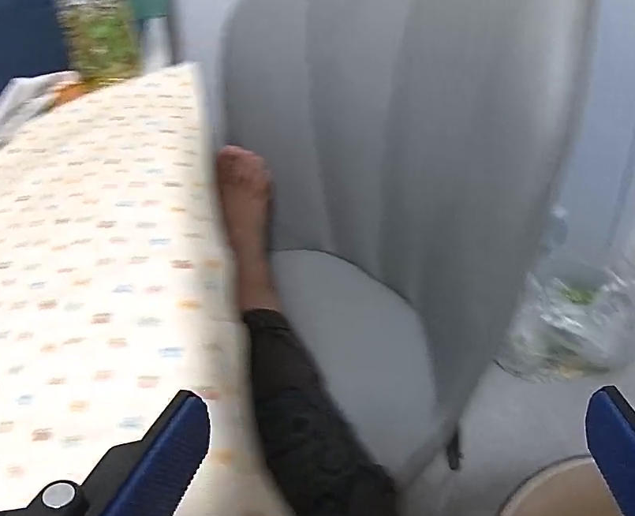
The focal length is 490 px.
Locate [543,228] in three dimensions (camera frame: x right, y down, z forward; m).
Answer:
(0.169, -0.023, 0.337)

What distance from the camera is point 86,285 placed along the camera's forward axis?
268 mm

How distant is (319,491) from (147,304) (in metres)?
0.20

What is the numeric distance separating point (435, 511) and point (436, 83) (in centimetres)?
73.3

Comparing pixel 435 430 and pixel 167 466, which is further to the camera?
pixel 435 430

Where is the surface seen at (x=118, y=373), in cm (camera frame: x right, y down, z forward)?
(-9.8, 5.5, 21.8)

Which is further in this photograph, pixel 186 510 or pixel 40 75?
pixel 40 75

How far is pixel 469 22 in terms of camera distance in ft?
1.26

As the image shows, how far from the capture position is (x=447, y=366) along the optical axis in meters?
0.48

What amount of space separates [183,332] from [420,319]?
397mm

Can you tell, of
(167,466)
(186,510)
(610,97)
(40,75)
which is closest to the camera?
(167,466)

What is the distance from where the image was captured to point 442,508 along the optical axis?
790 millimetres

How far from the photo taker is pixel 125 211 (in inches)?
12.50

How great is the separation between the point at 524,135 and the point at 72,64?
1.842 feet

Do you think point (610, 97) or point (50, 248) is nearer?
point (50, 248)

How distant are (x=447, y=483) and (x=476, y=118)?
2.316 ft

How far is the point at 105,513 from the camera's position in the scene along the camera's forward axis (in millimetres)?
69

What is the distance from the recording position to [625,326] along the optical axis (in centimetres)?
75.0

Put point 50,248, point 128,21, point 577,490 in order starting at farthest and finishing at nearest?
point 128,21, point 577,490, point 50,248

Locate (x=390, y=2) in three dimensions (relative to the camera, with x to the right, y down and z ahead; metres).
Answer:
(0.071, -0.277, 0.471)

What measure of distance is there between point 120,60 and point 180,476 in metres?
0.54

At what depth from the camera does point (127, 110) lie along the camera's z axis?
0.44 metres

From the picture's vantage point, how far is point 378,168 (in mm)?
561
